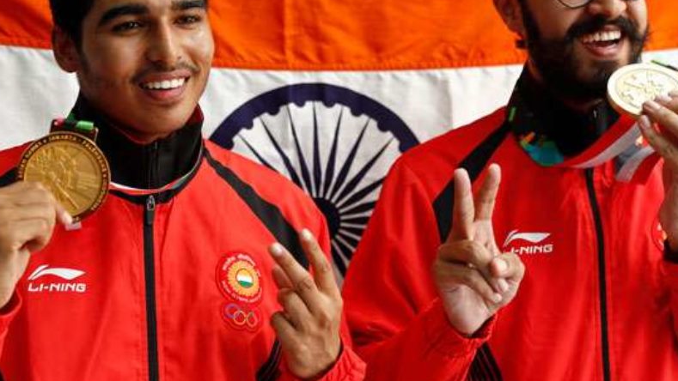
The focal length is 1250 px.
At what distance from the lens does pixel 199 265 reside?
2.31 meters

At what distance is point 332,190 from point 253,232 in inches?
30.9

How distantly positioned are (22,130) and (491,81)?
1.21m

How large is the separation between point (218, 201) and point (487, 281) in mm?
542

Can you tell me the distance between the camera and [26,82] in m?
3.02

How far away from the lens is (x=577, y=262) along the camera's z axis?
8.26 feet

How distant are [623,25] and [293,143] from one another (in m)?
0.94

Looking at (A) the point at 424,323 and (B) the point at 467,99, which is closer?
(A) the point at 424,323

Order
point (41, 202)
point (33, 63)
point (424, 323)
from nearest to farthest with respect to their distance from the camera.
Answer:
point (41, 202), point (424, 323), point (33, 63)

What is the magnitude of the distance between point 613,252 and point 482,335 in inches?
14.5

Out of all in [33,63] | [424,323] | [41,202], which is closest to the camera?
[41,202]

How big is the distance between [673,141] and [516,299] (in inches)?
17.6

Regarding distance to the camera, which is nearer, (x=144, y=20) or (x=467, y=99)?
(x=144, y=20)

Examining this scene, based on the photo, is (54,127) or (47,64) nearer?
(54,127)

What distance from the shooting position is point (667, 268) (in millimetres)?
2377

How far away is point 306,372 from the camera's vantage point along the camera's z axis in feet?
7.13

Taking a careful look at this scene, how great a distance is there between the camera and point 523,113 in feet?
8.67

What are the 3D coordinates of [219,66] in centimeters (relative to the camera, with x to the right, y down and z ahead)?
(-30, -31, 315)

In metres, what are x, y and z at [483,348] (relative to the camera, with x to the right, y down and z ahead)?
(0.29, 0.32, 2.51)

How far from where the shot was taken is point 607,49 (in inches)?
102

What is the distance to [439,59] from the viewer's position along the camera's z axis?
129 inches

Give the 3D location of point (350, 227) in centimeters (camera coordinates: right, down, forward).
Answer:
(3, 9, 318)

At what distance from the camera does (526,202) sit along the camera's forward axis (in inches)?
102
